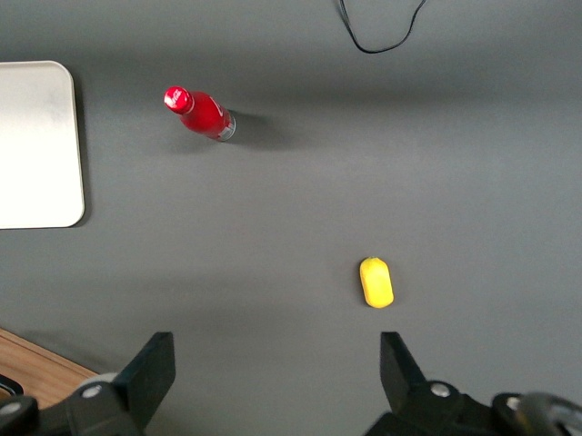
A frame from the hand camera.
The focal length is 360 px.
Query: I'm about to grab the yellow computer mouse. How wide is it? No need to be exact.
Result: About 45 mm.
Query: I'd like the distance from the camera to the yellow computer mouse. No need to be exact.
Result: About 562 mm.
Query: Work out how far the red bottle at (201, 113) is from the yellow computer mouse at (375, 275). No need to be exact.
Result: About 345 mm.
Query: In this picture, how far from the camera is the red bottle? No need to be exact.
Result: About 427 mm.
